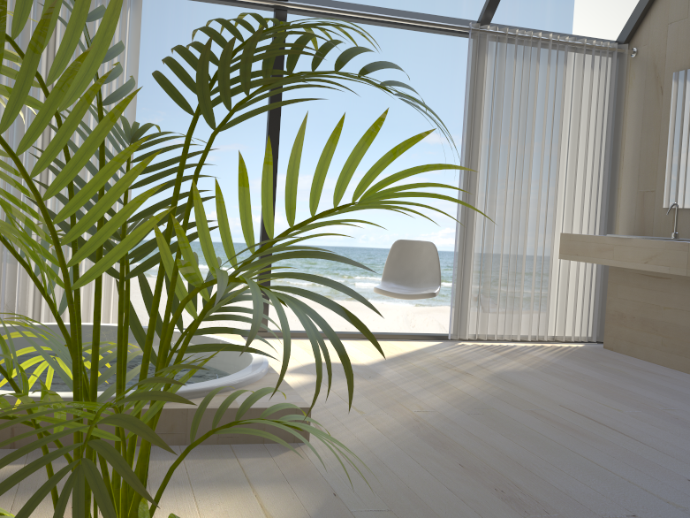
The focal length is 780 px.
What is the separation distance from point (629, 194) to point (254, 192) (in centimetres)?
1042

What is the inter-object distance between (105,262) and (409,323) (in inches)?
580

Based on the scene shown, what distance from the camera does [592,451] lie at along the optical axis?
2.91 metres

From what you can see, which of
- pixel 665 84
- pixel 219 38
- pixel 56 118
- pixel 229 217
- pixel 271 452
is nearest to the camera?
pixel 56 118

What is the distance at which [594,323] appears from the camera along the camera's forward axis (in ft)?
18.0

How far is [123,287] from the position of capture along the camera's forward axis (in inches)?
46.4

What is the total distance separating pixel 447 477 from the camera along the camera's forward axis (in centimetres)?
249

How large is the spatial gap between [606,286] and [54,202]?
368cm

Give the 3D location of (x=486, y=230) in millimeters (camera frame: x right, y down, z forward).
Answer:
(945, -194, 5248)

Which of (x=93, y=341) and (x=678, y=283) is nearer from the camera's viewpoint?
(x=93, y=341)

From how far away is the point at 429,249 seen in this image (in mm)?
4835

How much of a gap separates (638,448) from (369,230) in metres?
12.6

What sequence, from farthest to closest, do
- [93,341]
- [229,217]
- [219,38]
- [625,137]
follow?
[229,217] → [625,137] → [219,38] → [93,341]

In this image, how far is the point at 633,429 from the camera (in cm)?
327

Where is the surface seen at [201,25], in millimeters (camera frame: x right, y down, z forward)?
(-2717, -4436, 14651)

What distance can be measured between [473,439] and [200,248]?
12478mm

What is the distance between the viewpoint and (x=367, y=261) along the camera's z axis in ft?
50.8

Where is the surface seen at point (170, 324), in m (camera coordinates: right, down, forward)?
(-0.23, 0.08, 1.01)

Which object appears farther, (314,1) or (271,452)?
(314,1)

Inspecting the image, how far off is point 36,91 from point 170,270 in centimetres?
366

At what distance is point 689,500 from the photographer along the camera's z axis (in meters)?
2.44

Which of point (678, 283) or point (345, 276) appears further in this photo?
point (345, 276)

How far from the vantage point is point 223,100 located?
113 centimetres
